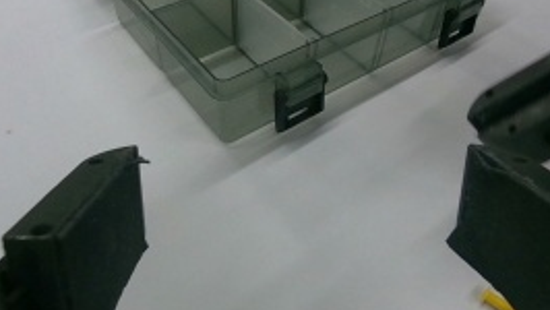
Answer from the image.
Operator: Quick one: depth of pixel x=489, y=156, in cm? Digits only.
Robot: 8.8
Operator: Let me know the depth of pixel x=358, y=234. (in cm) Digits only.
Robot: 18.9
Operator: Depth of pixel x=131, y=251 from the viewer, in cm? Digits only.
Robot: 9.1
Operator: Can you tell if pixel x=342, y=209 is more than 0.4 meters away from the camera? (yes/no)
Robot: no
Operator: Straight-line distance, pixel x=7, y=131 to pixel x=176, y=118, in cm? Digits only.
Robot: 8.3
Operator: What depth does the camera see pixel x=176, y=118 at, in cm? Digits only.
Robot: 22.7
